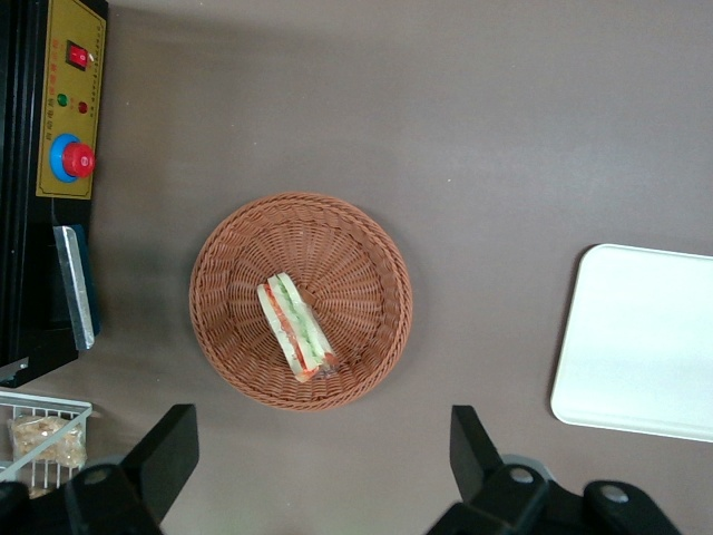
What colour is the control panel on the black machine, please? Yellow
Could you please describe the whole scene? A round woven basket holding a wrapped sandwich sits on a grey surface, with a pale rectangular tray to the right. On the left are a black machine with a yellow control panel and a white wire basket holding a packaged item. Two dark gripper fingers reach in from the bottom edge.
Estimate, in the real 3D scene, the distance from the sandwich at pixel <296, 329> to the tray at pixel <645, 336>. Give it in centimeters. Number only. 48.4
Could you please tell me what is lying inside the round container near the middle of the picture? A wrapped sandwich
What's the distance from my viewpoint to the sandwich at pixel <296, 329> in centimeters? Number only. 53.3
